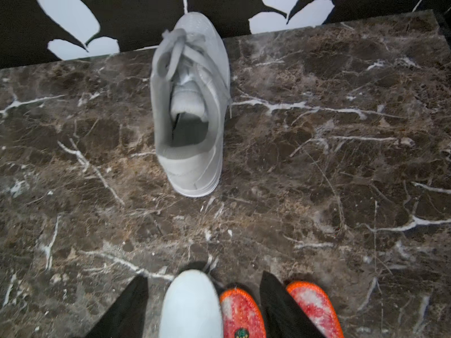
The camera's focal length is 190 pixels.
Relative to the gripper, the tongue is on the left.
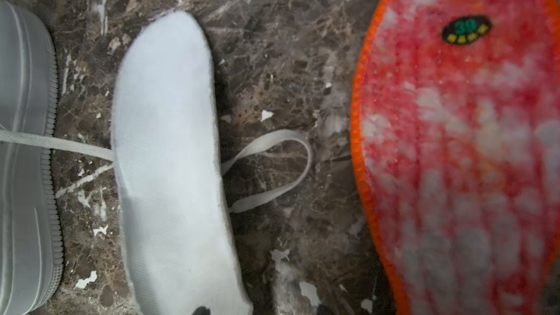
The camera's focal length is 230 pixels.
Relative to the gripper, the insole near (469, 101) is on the right.
